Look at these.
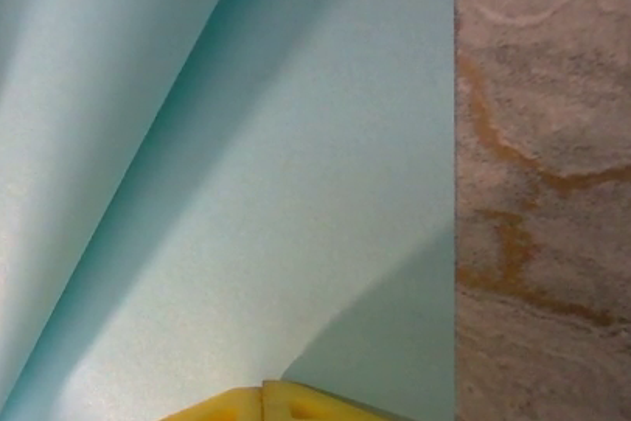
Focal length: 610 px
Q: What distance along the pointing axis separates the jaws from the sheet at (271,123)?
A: 0.008 m.
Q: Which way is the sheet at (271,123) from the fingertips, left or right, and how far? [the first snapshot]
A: Right: 0.001 m.
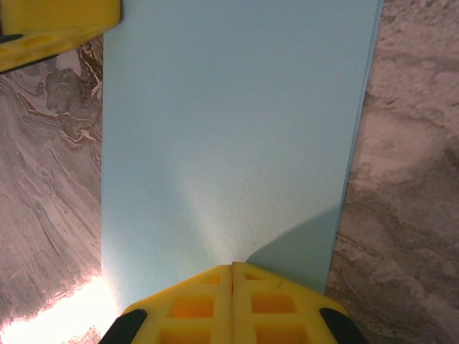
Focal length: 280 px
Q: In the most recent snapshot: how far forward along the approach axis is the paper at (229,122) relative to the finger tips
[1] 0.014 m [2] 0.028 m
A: [1]
